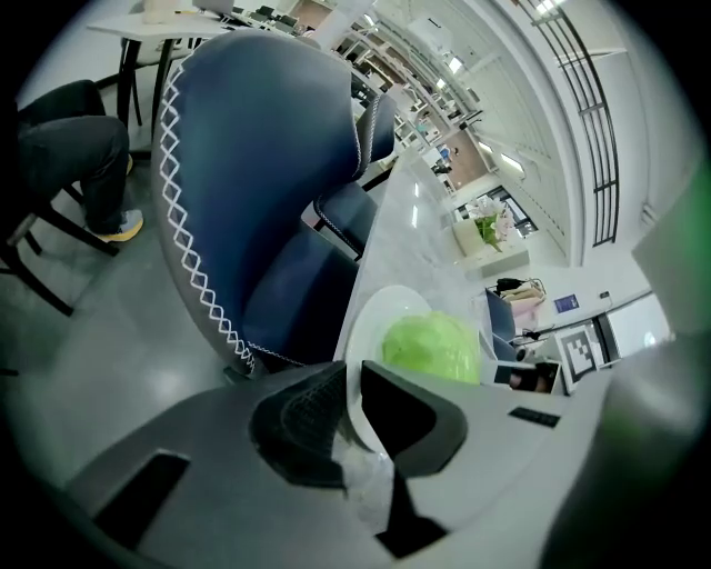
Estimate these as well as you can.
the plate at (383, 311) distance from viewpoint - 5.8 inches.
foreground pick, the spot at pixel (484, 161) vs the spot at pixel (496, 222) - The spot at pixel (496, 222).
the spot at pixel (293, 251) distance to camera - 17.1 inches.
the spot at pixel (301, 298) range from camera - 16.3 inches.
depth to the spot at pixel (507, 289) - 98.9 inches.
